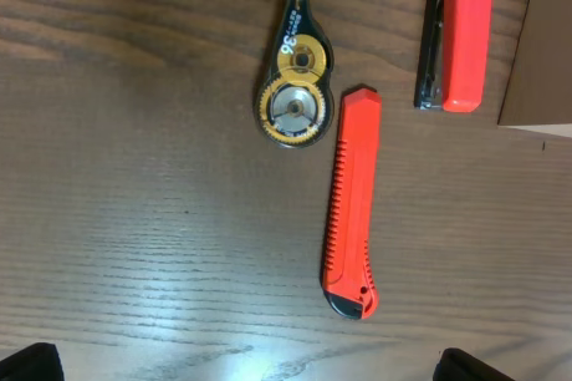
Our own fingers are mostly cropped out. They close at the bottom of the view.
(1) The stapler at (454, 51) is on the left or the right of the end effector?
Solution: Right.
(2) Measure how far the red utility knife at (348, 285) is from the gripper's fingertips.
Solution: 184 millimetres.
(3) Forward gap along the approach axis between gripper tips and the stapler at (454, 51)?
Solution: 166 millimetres.
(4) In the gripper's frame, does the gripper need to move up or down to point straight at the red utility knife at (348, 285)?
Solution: Down.
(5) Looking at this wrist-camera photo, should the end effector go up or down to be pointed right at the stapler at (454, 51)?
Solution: Up.
